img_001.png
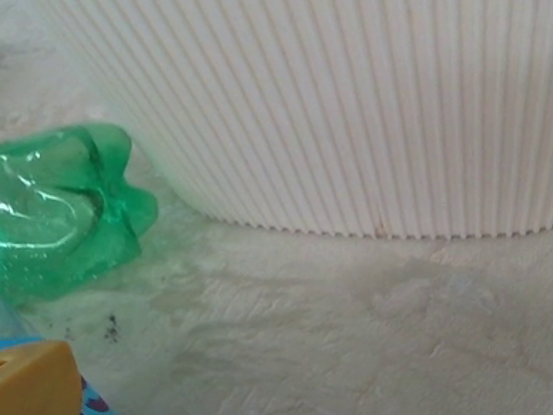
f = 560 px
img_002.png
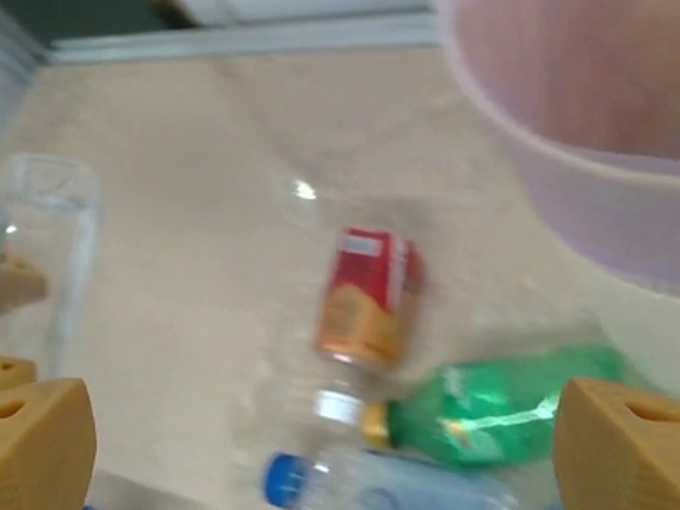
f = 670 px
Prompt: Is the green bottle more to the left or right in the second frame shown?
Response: right

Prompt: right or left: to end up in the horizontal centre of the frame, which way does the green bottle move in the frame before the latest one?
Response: right

